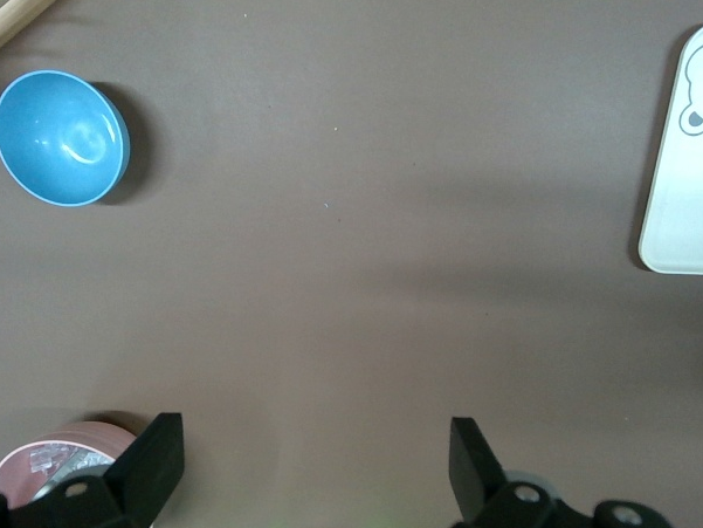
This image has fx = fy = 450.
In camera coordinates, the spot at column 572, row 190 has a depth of 52.3 cm.
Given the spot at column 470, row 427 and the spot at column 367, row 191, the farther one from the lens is the spot at column 367, row 191.
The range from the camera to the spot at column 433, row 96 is 49.9 cm.
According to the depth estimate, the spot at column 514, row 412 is 59.7 cm from the camera.
